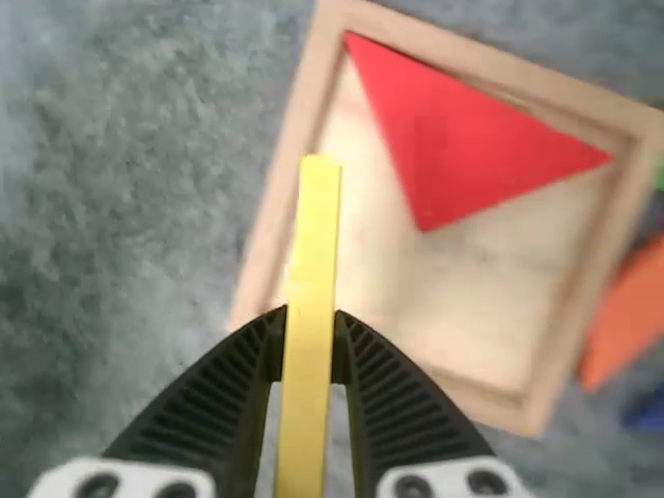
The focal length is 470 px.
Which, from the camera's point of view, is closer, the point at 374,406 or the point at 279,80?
the point at 374,406

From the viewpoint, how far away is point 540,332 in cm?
17.2

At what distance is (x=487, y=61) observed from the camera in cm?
15.1

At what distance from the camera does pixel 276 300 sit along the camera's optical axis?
16.9 centimetres

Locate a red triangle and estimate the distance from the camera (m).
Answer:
(457, 144), 0.154 m

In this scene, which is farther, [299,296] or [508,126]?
[508,126]

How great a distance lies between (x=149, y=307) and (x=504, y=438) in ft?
0.485

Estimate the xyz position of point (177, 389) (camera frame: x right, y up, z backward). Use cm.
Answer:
(-2.9, -2.8, -9.2)

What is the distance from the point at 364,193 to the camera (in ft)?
0.537

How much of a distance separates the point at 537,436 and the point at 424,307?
0.072m

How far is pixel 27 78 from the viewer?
0.543ft

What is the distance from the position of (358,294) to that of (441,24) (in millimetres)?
95

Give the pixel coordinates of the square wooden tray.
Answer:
(277, 197)

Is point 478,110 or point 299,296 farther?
point 478,110

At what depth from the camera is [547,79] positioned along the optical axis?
152 millimetres

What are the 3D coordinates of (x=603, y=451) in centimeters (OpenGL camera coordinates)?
(10.9, -8.2, -18.6)

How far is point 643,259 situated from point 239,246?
0.467 ft

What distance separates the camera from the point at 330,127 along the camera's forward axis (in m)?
0.161

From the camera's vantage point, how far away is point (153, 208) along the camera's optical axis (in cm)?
17.4
